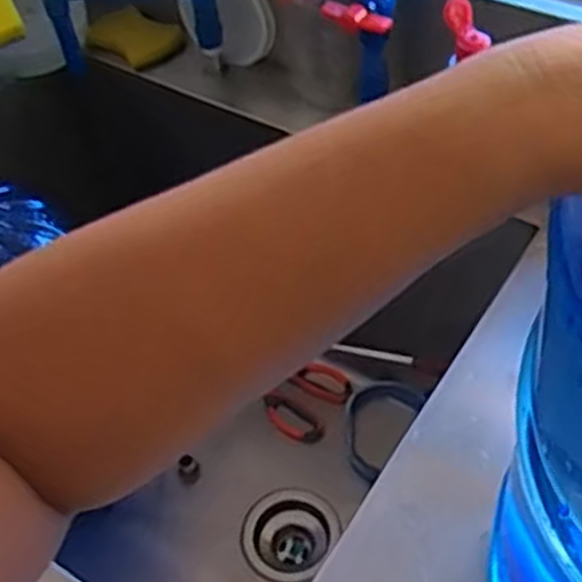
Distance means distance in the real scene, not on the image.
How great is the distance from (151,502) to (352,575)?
0.559 m

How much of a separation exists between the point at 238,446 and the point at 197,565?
155 millimetres

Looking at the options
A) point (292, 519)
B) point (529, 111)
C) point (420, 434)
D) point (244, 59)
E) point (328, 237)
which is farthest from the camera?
point (292, 519)

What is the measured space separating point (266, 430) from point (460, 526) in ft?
1.686

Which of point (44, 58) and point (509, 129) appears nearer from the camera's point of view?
point (509, 129)

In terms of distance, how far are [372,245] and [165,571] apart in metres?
0.942

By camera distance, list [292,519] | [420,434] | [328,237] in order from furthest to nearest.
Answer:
1. [292,519]
2. [420,434]
3. [328,237]

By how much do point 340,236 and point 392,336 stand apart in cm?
84.6

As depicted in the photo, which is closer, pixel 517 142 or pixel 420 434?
pixel 517 142

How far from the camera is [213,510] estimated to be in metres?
1.079

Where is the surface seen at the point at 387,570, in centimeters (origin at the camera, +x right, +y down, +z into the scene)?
(6.3, 18.3, 57.4)

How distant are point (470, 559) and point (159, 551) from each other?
0.607 metres

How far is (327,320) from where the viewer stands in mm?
262

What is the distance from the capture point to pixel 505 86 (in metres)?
0.221

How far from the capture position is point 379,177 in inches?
9.22

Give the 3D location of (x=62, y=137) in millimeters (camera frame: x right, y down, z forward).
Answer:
(-258, -174, 978)

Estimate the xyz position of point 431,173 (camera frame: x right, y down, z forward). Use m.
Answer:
(0.037, -0.031, 0.229)

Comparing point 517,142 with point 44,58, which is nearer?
point 517,142

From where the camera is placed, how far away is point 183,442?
28.2 cm

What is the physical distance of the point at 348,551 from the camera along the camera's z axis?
1.924 ft

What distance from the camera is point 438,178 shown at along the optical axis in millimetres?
228

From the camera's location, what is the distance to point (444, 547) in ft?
1.916

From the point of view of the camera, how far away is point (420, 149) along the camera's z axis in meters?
0.229
